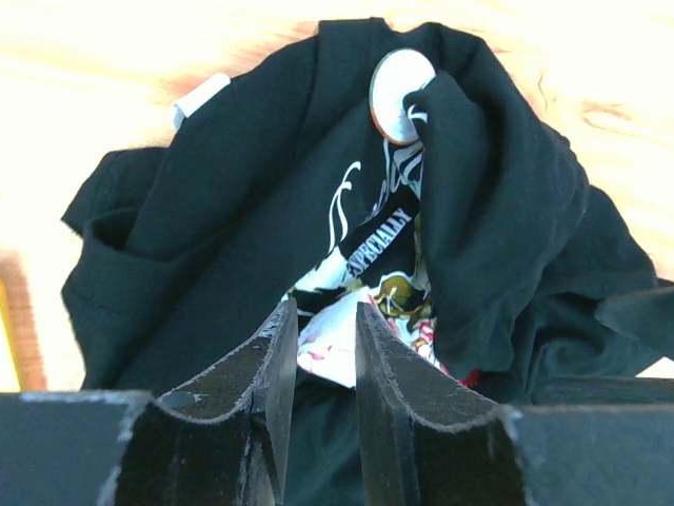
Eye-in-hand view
1. Camera distance of the brooch near column 399, row 93? Measure in cm. Roughly is fine.
approx. 20 cm
2. Camera distance of the shirt near column 222, row 190? Measure in cm. Roughly is fine.
approx. 19 cm
3. Camera distance of the spot at column 154, row 77? Measure in cm. Roughly is fine.
approx. 21 cm
4. Camera distance of the spot at column 591, row 75? Measure in cm. Roughly is fine.
approx. 31 cm
